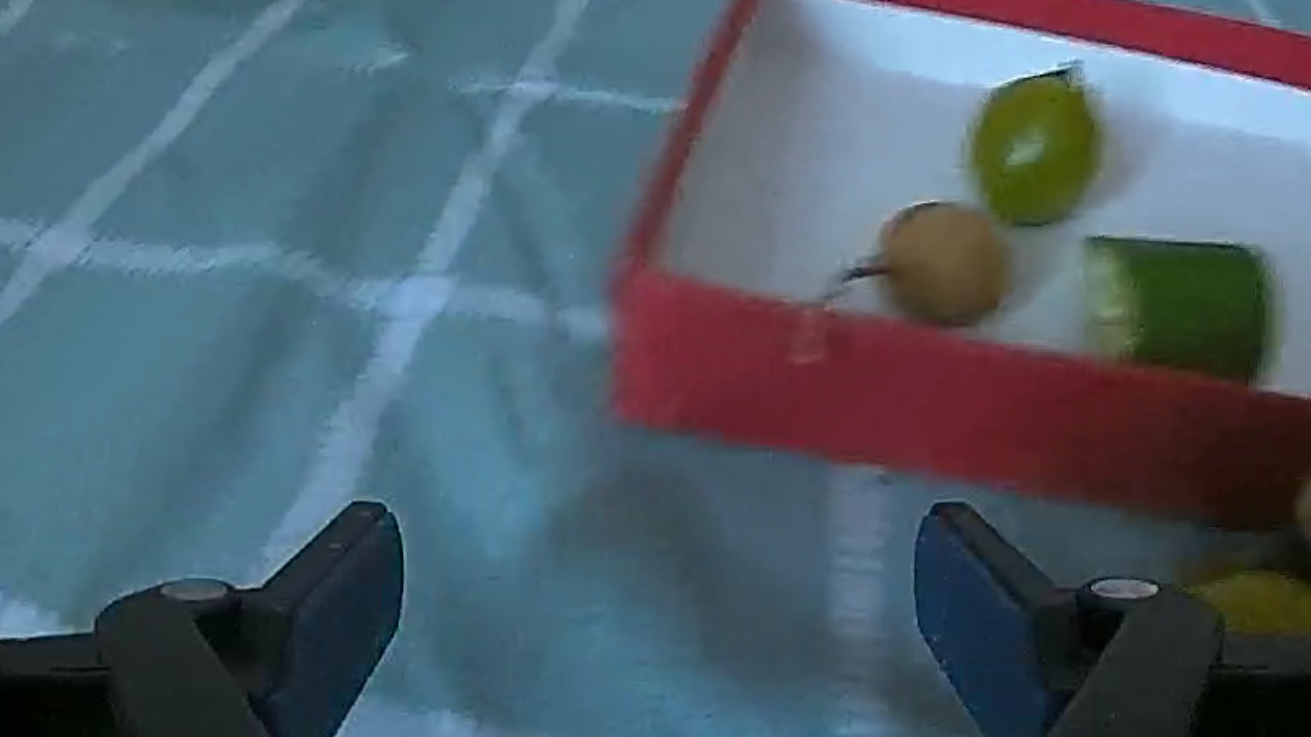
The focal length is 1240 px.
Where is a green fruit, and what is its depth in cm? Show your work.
Pixel: (1034, 152)
Endpoints: (1013, 82), (1062, 220)
Apparent size = √((1062 − 1013)² + (220 − 82)²) = 146 px
Actual size ≈ 3.5 cm
Distance from the camera = focal length × actual size ÷ apparent size = 1240 × 3.5 ÷ 146 = 29.7 cm
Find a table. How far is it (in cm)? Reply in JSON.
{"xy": [179, 323], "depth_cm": 23.7}
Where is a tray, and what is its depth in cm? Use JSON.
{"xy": [1005, 413], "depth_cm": 20.4}
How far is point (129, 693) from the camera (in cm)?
8.0
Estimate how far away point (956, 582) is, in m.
0.121
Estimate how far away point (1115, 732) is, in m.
0.077
